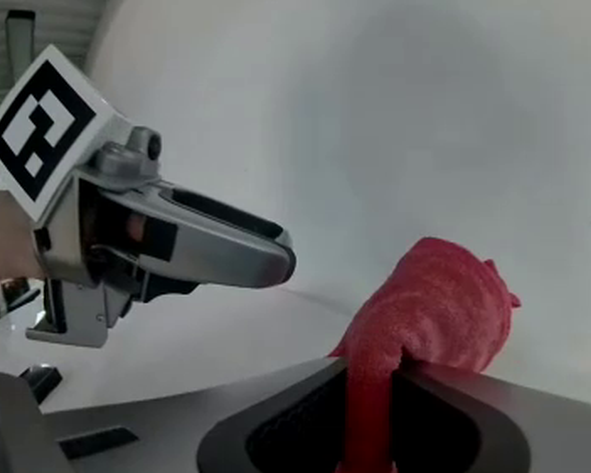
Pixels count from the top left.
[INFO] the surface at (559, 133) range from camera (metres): 0.142
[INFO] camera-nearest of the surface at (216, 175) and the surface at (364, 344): surface at (364, 344)
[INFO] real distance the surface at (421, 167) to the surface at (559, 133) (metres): 0.149
